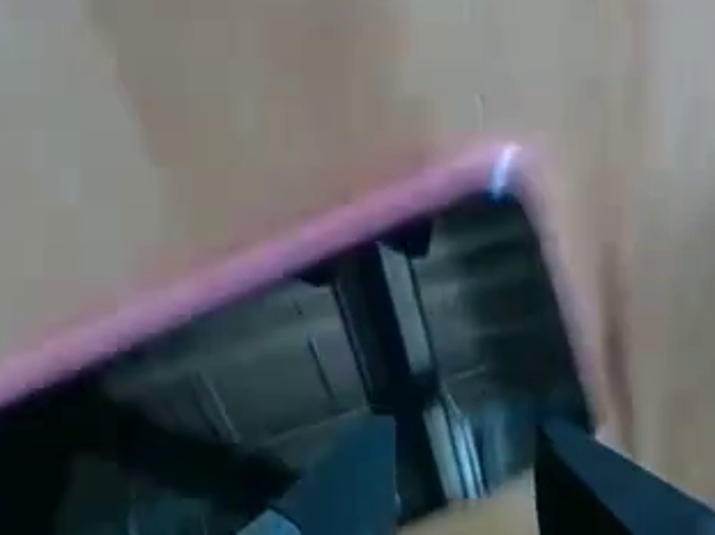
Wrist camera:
(1) Check whether the spot at (571,26) lies at a greater depth than the spot at (656,327).
Solution: No.
(2) In three-dimensional space, how far apart are the spot at (460,120) and the spot at (47,189)? Reply in plain English.
Solution: That's roughly 71 mm.
(3) Estimate the distance from the camera to the spot at (442,180). Reply in plain English.
Solution: The depth is 138 mm.
(4) Work out how far the spot at (180,138) is from the camera's viewpoint. Reply in plain English.
Solution: The depth is 128 mm.
(5) The spot at (495,308) vs the spot at (47,189): is the first one nearer the camera?
Solution: No.
(6) How far would I have to move to get from the spot at (571,26) to the spot at (442,180) in a straight line? Reply in plain English.
Solution: Roughly 34 mm in a straight line.
(7) Camera-to-spot at (460,120) range? Reply in plain English.
Solution: I'd say 134 mm.
